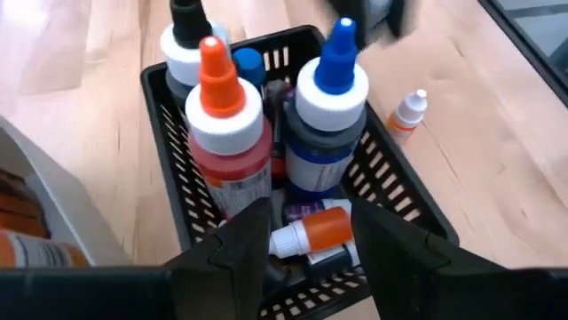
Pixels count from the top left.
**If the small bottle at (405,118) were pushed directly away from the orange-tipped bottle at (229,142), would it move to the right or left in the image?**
right

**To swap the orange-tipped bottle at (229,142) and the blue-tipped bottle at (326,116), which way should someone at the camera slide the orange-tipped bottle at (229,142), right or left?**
right

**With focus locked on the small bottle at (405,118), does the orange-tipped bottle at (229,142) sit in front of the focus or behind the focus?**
in front of the focus

